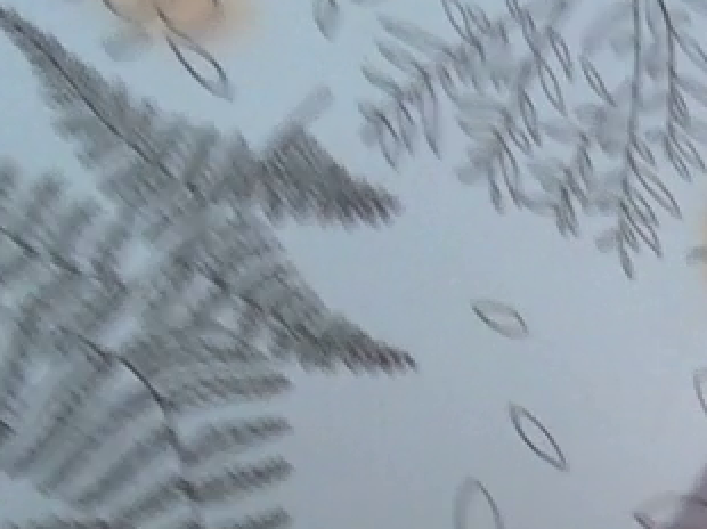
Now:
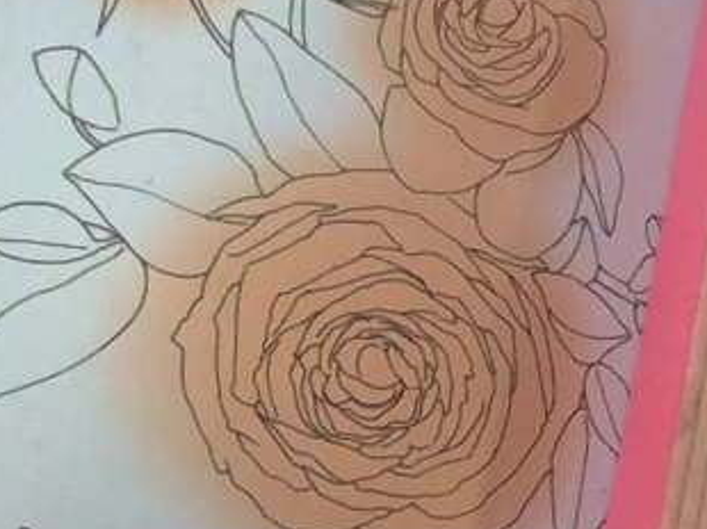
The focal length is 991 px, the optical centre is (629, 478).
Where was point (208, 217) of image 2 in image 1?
out of view
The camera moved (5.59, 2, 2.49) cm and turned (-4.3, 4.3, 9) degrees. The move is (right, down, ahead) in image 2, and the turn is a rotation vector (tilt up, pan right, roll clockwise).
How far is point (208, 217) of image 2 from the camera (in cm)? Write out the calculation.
In image 1: out of view, so can't triangulate
Depth by eye ≈ 10.1 cm
